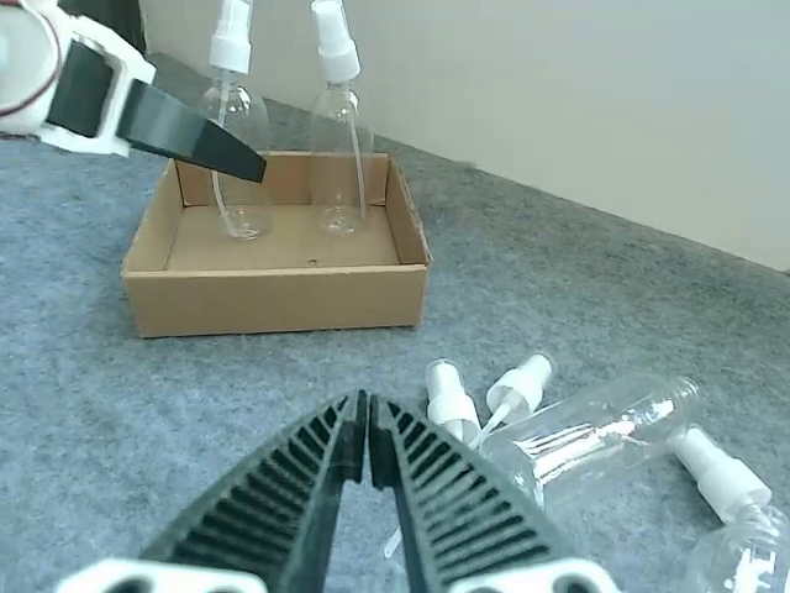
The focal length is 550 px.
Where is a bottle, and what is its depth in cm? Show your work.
Location: (341, 136)
Edges: (311, 117), (363, 117)
Apparent span = 363 - 311 = 52 px
Actual span ≈ 3.3 cm
Distance from the camera = focal length × actual span / apparent span = 550 × 3.3 / 52 = 34.9 cm
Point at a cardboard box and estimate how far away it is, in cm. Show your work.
Location: (195, 281)
Edges: (130, 249), (423, 235)
Apparent span = √((423 - 130)² + (249 - 235)²) = 293 px
Actual span ≈ 16.0 cm
Distance from the camera = focal length × actual span / apparent span = 550 × 16.0 / 293 = 30.0 cm
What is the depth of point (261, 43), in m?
0.59
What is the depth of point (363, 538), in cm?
22.0
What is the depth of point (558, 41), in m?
0.42
